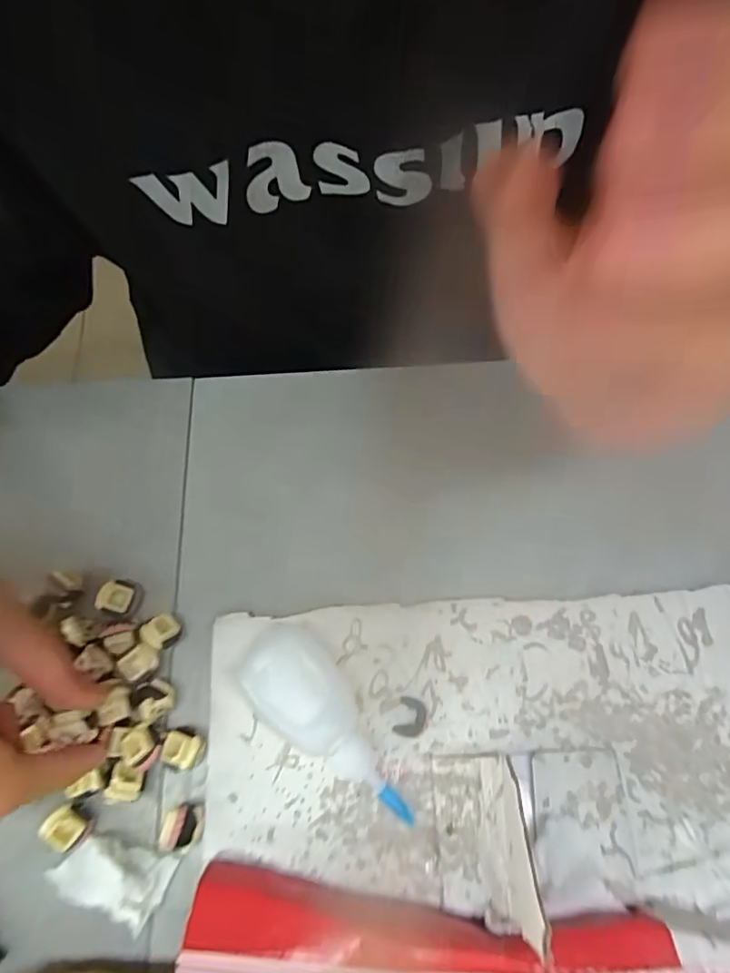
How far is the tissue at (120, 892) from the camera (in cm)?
21.5
